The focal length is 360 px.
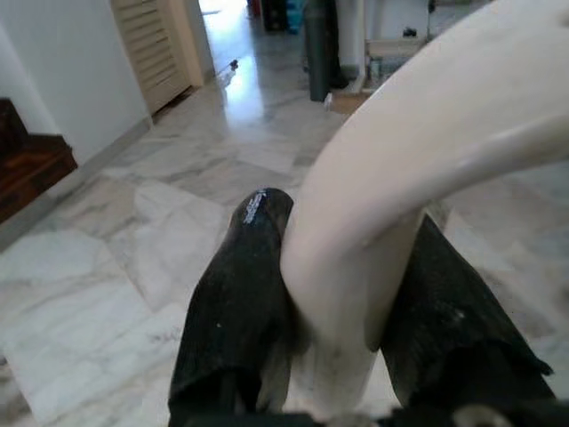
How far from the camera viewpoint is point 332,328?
6.5cm

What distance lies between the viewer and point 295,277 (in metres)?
0.061

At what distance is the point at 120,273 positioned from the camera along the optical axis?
118.6cm

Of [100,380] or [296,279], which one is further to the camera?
[100,380]

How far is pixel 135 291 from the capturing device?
1.117 metres

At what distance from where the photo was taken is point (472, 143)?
0.197ft

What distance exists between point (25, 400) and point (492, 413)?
45.23 inches

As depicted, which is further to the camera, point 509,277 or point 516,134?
point 509,277

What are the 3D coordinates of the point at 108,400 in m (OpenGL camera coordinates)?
(-0.436, -0.457, -0.864)

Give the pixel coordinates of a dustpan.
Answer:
(391, 187)

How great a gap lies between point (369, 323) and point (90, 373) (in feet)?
3.548

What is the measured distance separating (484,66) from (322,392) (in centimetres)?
7.6

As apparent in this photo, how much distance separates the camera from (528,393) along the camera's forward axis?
7.6cm

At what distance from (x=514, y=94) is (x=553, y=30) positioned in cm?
1.3

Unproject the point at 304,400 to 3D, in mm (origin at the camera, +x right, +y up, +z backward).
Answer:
(4, -45, -85)

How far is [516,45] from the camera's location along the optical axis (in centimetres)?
6.0

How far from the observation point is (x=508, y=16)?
6.3 cm

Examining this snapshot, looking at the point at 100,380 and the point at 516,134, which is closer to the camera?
the point at 516,134
